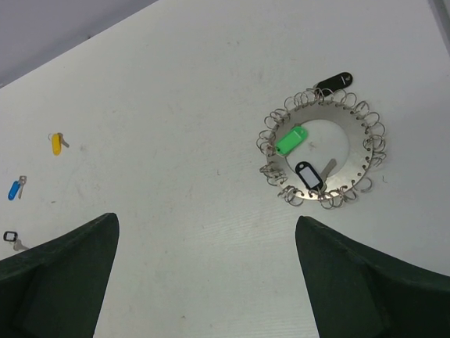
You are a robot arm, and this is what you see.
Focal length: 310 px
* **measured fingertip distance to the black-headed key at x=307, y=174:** 300 millimeters
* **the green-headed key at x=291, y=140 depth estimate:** 435 millimeters
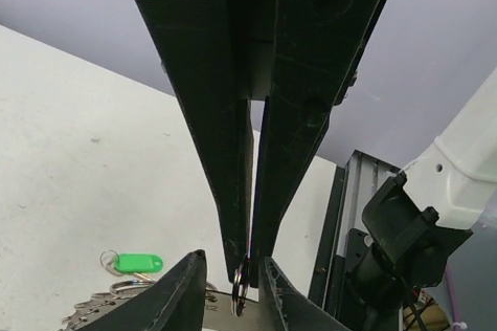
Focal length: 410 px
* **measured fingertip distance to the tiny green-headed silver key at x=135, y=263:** 280 millimeters
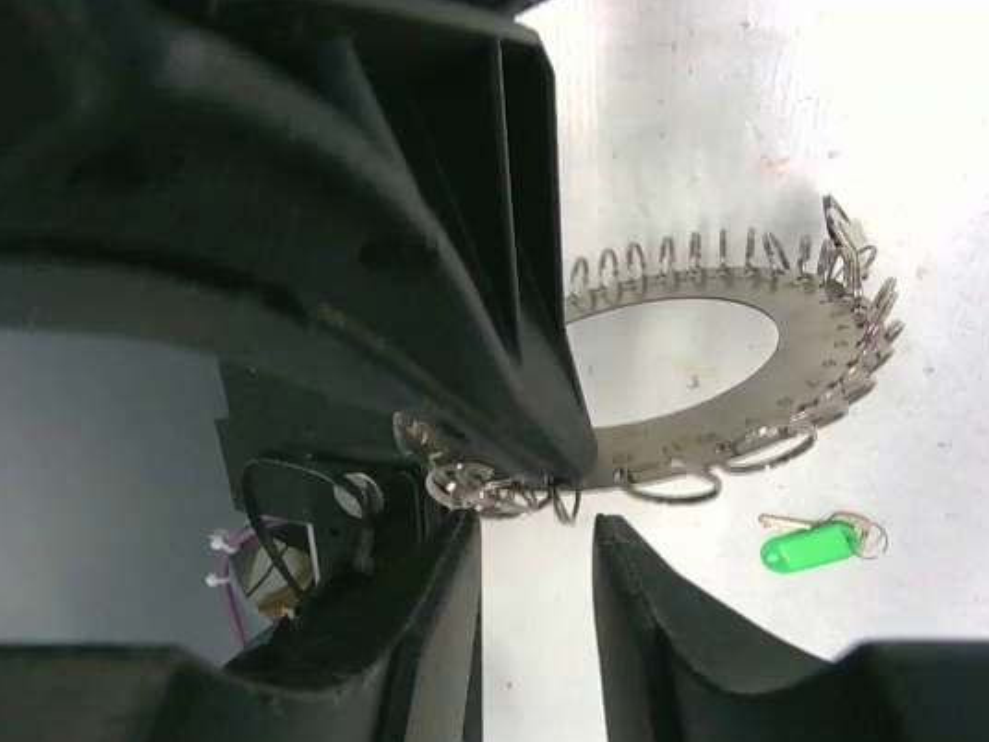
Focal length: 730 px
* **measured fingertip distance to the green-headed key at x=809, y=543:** 254 millimeters
